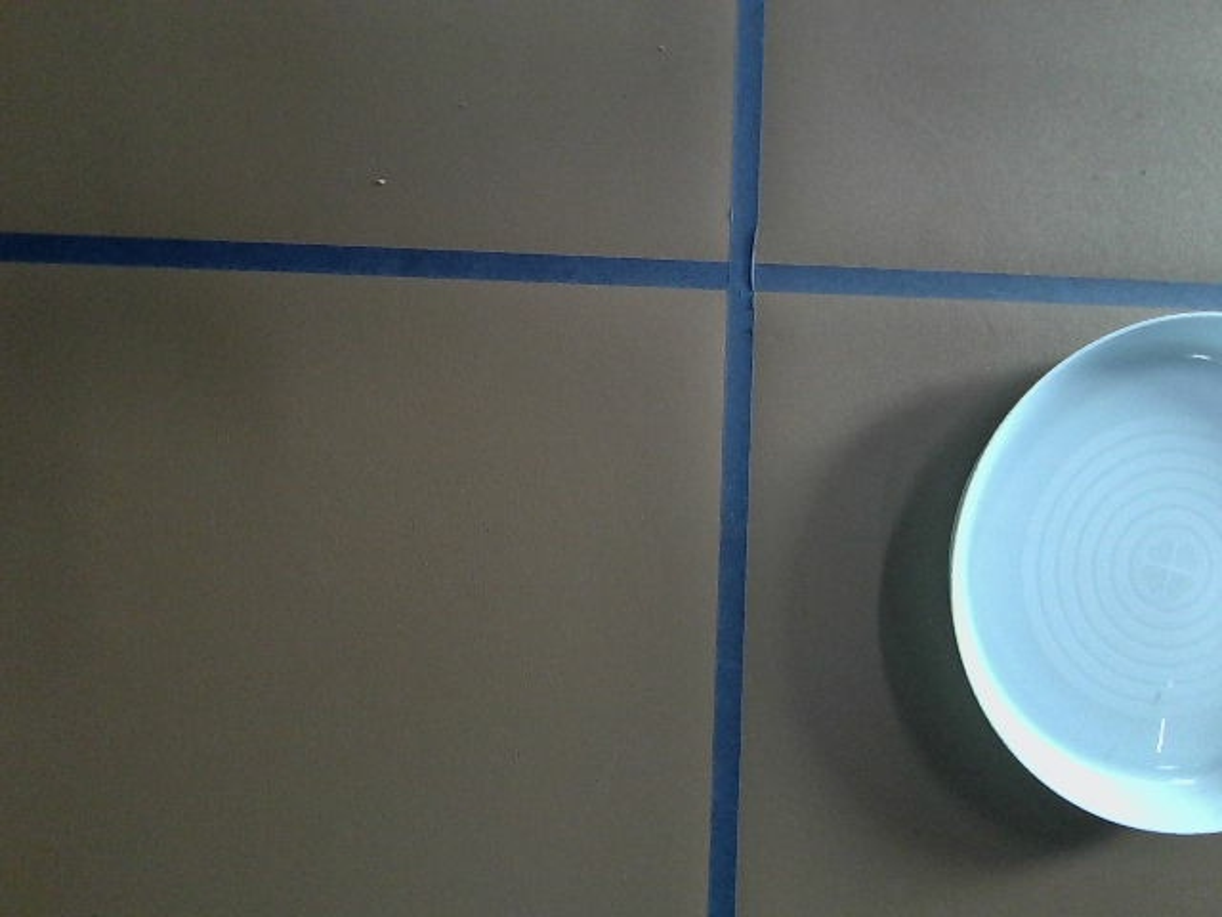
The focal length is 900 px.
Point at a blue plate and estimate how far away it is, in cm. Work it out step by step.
Position in the image: (1089, 530)
Edges: (1086, 348), (1086, 809)
Apparent span = 809 - 348 = 461 px
Real span: about 16.2 cm
Depth = focal length * real span / apparent span = 900 * 16.2 / 461 = 31.6 cm
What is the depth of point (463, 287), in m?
0.319
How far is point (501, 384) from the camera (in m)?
0.320
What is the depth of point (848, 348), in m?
0.328
